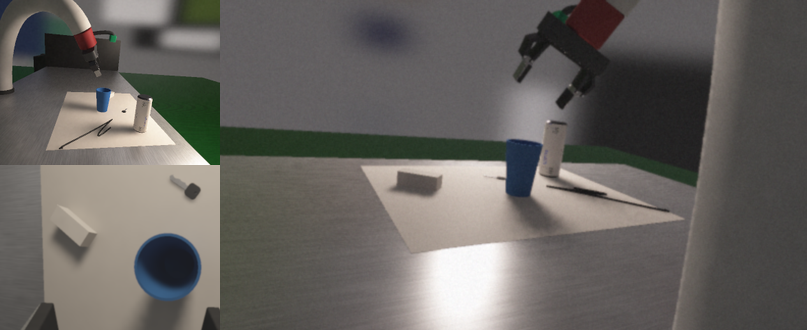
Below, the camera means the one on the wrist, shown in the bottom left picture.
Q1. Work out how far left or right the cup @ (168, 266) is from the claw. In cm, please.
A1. right by 5.2 centimeters

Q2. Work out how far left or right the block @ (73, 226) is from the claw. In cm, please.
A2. left by 9.6 centimeters

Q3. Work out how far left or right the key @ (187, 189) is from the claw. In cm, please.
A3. right by 7.8 centimeters

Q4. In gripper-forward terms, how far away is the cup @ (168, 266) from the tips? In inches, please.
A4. approximately 6.9 inches

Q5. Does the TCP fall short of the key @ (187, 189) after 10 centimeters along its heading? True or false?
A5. true

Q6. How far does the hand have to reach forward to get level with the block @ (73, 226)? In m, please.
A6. approximately 0.228 meters

